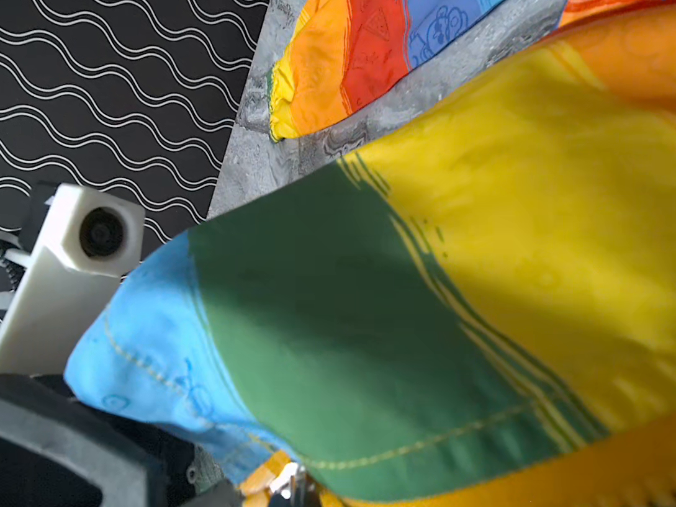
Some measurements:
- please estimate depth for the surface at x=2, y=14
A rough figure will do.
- ~0.44 m.
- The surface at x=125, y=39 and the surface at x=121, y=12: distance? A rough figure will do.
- ~0.03 m.
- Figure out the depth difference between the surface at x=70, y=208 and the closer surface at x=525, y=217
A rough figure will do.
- ~0.03 m.
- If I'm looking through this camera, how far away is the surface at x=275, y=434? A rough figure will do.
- ~0.10 m.
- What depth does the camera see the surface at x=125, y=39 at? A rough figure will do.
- ~0.51 m.
